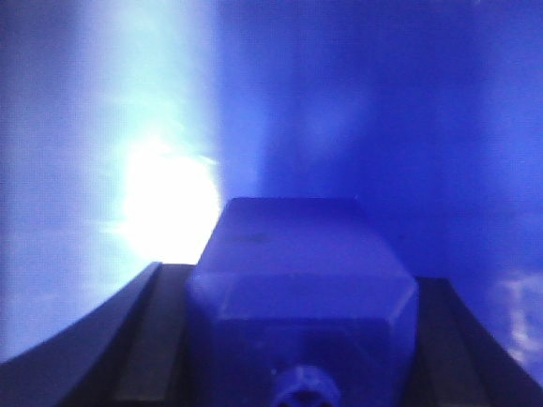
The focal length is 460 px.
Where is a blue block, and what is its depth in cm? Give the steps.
Position in the image: (303, 304)
Edges: (189, 324), (415, 324)
Apparent span = 415 - 189 = 226 px
True span ~ 4.1 cm
Distance from the camera = focal length * true span / apparent span = 460 * 4.1 / 226 = 8.3 cm
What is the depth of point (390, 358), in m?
0.082
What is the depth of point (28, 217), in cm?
19.3
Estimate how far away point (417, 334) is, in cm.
9.0
